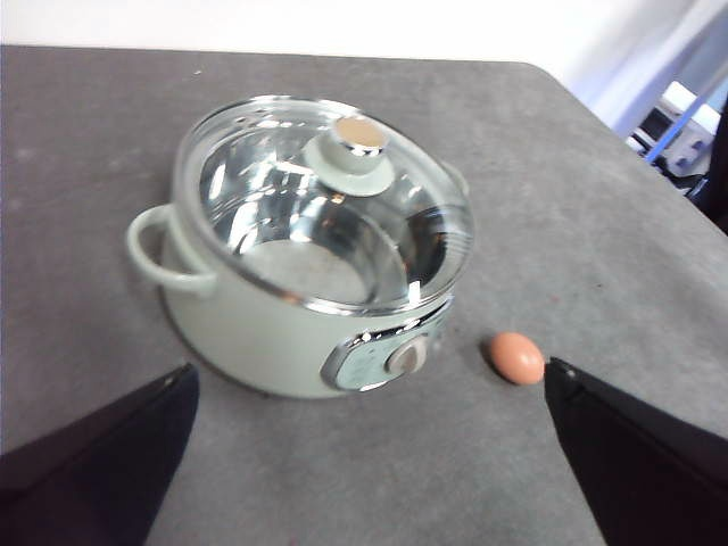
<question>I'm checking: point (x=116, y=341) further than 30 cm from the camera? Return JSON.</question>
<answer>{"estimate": true}</answer>
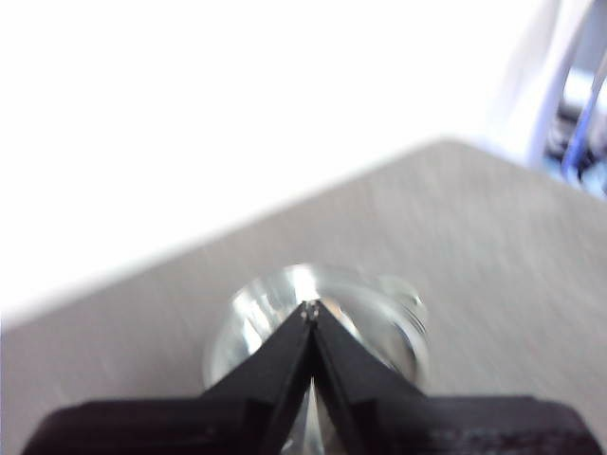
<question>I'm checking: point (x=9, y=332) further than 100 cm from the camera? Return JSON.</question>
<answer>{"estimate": false}</answer>
